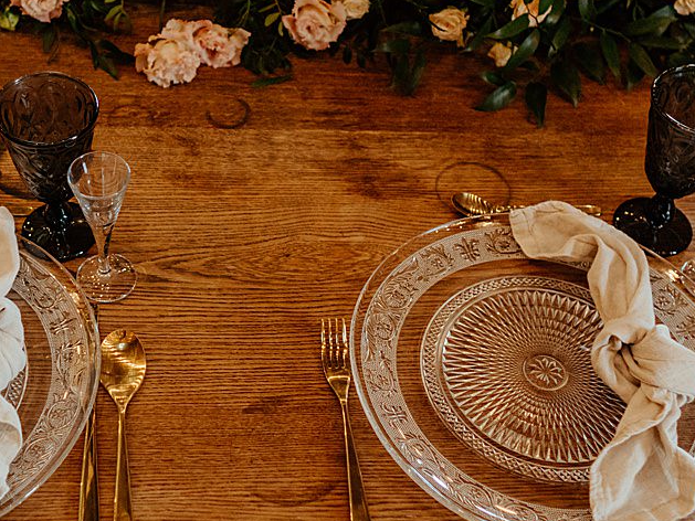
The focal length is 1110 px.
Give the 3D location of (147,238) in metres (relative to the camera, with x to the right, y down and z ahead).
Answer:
(-0.20, -0.02, 1.09)

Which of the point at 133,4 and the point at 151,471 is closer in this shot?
the point at 151,471

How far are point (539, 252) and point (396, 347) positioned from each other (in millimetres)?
173

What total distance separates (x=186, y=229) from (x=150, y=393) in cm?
20

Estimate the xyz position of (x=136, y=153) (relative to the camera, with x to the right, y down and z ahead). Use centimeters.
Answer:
(-23, -11, 117)

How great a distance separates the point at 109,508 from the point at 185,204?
13.5 inches

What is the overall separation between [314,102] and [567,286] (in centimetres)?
35

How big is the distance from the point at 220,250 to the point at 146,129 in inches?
7.4

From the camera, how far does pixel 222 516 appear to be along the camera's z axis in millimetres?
909

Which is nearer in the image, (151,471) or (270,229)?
(151,471)

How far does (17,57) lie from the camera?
1.25 metres

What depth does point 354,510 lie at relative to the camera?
36.2 inches

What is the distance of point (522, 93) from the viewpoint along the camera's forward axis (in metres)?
1.27

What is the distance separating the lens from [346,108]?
124cm

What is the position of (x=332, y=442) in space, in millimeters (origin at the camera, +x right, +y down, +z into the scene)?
(-15, 156, 968)

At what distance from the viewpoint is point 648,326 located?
0.99 meters

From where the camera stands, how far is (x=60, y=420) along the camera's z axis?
93 centimetres

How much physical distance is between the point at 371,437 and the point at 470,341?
13 centimetres

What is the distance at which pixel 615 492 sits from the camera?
915mm

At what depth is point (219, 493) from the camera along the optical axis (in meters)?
0.92

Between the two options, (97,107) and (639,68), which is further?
(639,68)
